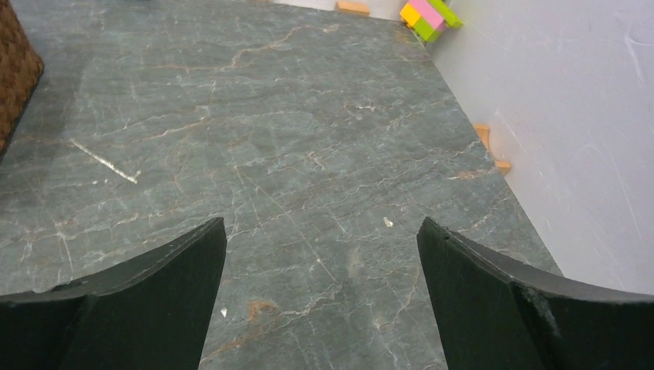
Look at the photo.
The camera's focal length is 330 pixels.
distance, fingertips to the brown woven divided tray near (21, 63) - 29.4cm.
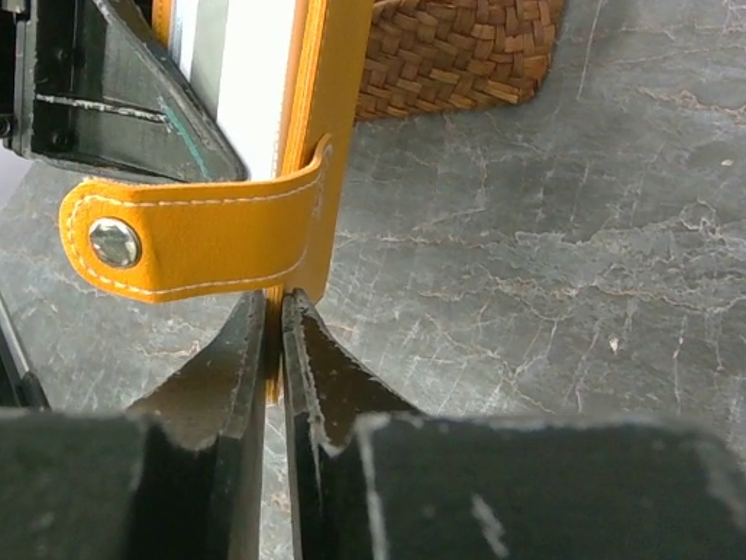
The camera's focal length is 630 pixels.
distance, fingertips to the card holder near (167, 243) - 4.9cm.
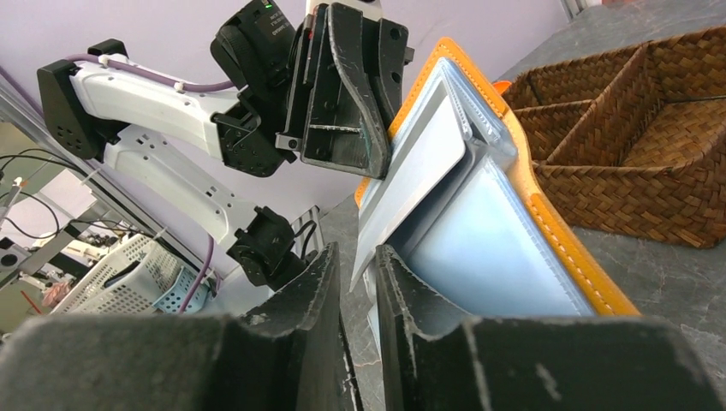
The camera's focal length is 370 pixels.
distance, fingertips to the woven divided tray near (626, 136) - 36.6cm.
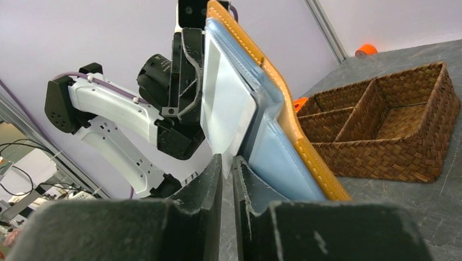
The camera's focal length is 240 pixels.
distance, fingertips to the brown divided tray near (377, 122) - 40.6cm.
